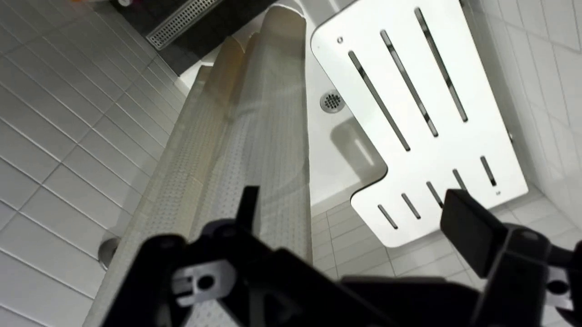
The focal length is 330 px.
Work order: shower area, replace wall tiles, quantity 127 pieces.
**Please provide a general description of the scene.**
The photo shows what appears to be a shower area with pale rectangular wall tiles. A white slotted bench is on the right, a pale curtain hangs in folds on the left, and a round drain lies in the white surface between them. Parts of a black gripper are visible along the lower edge.

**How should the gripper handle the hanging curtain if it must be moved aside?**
It should grasp a fold of the fabric gently and draw it sideways without pulling sharply.

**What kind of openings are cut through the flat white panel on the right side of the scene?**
Long, narrow slots

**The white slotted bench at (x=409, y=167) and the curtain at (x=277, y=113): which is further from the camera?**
white slotted bench

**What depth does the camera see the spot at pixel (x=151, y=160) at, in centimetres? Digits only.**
98.1

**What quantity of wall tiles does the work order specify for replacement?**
The work order specifies 127 pieces.

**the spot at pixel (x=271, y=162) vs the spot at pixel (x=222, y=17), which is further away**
spot at pixel (x=222, y=17)

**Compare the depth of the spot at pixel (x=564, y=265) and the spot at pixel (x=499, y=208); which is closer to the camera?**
spot at pixel (x=564, y=265)

